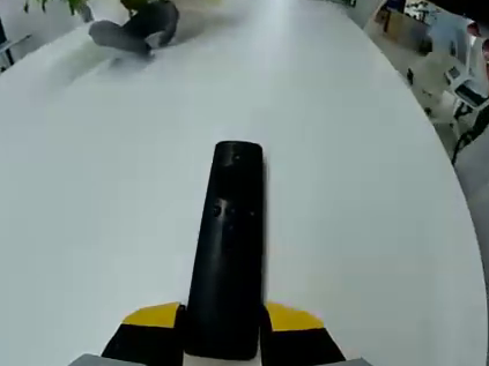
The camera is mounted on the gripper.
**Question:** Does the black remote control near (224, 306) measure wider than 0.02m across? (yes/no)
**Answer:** Yes

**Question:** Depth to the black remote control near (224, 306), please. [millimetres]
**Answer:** 103

